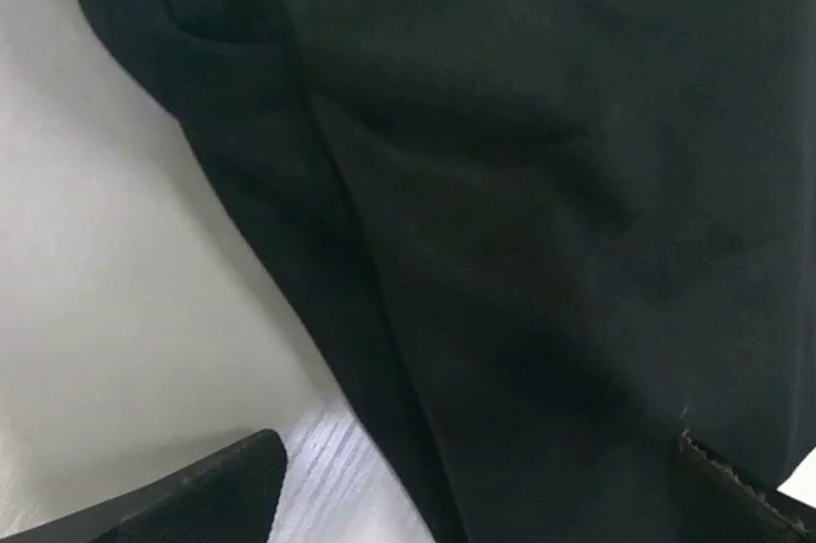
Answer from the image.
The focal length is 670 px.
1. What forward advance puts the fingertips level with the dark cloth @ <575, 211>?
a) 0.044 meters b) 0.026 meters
a)
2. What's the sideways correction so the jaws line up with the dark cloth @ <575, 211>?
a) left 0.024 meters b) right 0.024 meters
b)
